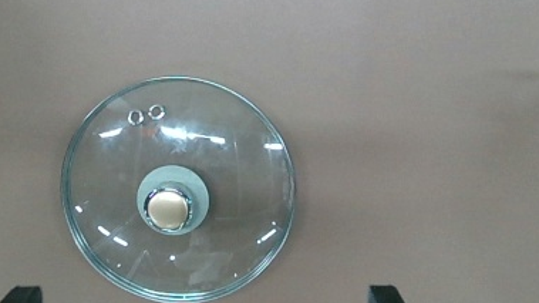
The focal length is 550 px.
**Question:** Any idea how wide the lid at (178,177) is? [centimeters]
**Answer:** Close to 23.8 cm.

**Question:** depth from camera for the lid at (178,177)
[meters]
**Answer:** About 0.531 m.

